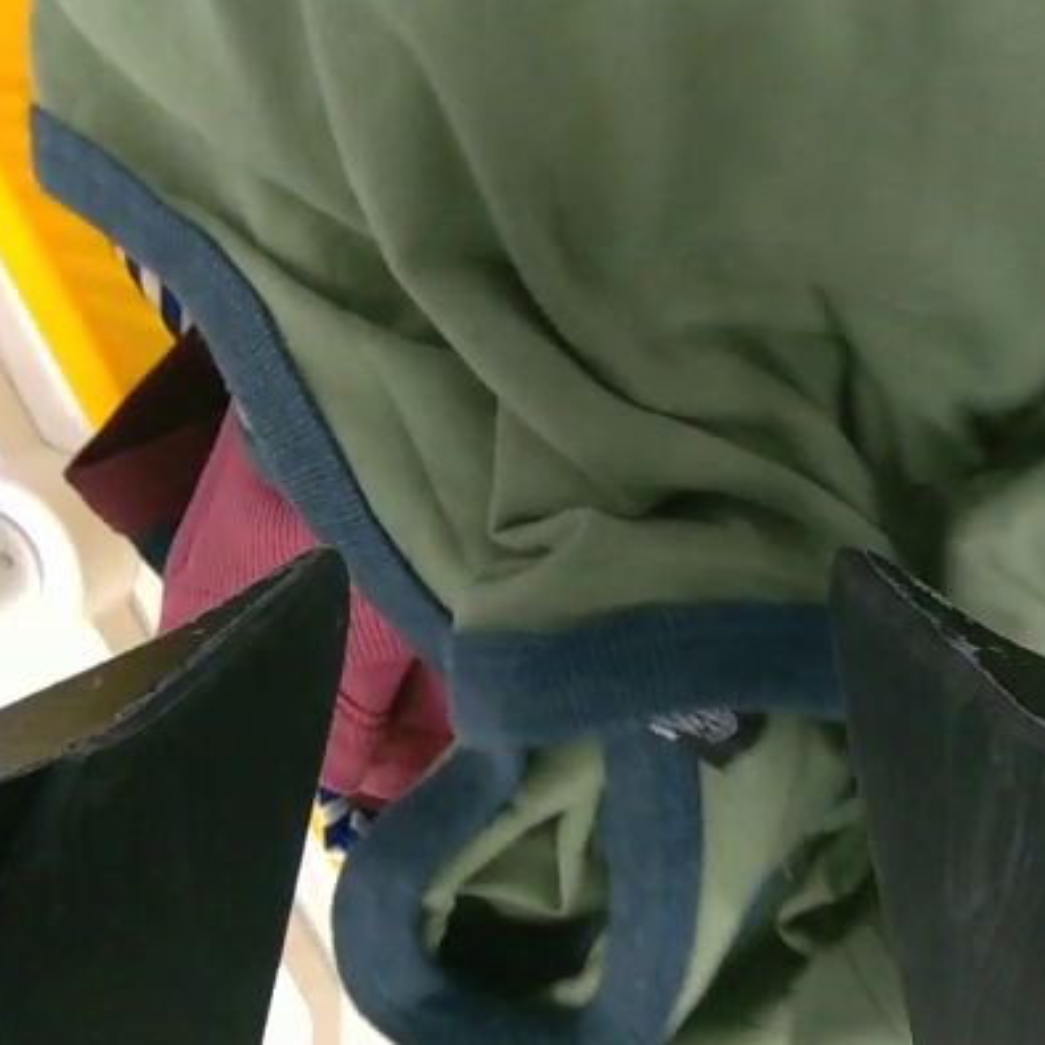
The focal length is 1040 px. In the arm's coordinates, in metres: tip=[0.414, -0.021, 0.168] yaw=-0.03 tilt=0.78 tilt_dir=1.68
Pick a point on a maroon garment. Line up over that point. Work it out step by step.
Maroon garment: at (237, 529)
Going straight down, the gripper lands at: (586, 566)
Error right in the image ≈ -0.077 m
Error up in the image ≈ -0.008 m (as if seen from straight overhead; perspective puts the point's pixel above the landing spot)
Image right, in the arm's axes = (cos(yaw), sin(yaw)) = (cos(-0.03), sin(-0.03)) = (1.000, -0.030)
Image up, in the arm's axes = (-sin(yaw), cos(yaw)) = (0.030, 1.000)
Move = error right * image right + error up * image up = -0.077 * (1.000, -0.030) + (-0.008) * (0.030, 1.000) = (-0.077, -0.006) m
New position = tip + move = (0.414, -0.021) + (-0.077, -0.006) = (0.337, -0.027) m
Distance to move = sqrt((-0.077)^2 + (-0.006)^2) = 0.077 m
Lined up before the move (within 0.02 m)? 0.077 >= 0.02, so no
